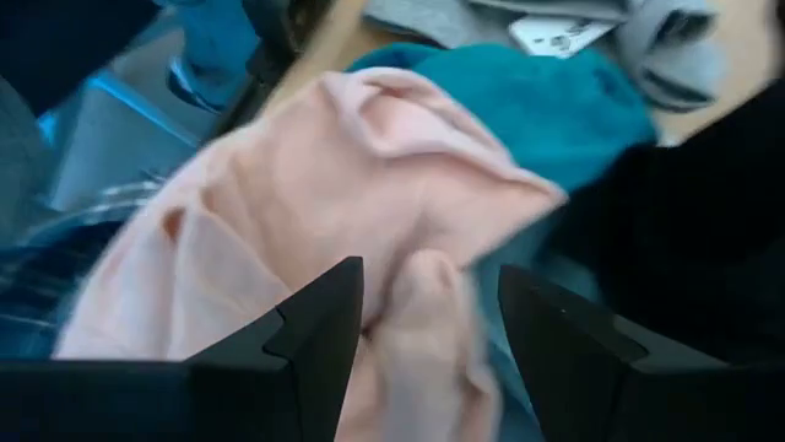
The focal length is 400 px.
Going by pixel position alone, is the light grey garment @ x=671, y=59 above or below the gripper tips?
above
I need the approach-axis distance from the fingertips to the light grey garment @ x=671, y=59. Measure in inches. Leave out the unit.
4.7
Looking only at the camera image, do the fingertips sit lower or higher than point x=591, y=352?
higher
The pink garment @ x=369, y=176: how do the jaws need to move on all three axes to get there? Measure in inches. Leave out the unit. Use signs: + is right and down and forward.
[-0.7, -1.0, 1.0]
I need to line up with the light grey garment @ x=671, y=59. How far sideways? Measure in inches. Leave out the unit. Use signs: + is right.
5.1
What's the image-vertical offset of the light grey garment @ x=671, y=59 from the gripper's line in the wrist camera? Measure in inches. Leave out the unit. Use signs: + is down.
-2.5
